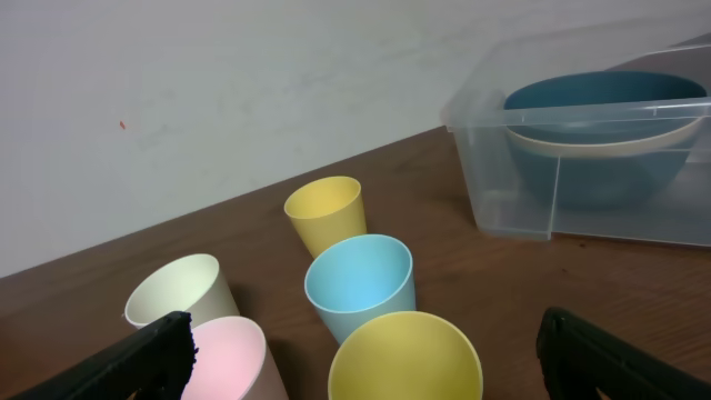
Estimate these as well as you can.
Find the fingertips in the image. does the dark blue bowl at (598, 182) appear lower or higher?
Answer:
Higher.
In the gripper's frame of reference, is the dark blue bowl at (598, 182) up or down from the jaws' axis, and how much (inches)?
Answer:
1.6 inches down.
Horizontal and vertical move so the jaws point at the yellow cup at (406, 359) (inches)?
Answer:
1.1 inches right, then 4.2 inches down.
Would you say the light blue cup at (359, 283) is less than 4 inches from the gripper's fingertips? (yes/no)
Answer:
No.
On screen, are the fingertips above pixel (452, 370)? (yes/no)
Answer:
Yes.
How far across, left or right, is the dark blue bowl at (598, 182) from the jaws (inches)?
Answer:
7.6 inches right.
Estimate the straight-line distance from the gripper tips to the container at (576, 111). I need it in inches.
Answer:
9.7 inches.
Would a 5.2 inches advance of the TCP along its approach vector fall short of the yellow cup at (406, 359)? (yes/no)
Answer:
No.
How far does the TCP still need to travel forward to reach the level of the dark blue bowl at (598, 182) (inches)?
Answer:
7.6 inches.
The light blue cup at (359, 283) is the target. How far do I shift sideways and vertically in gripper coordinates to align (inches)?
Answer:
0.1 inches right, then 4.7 inches down.
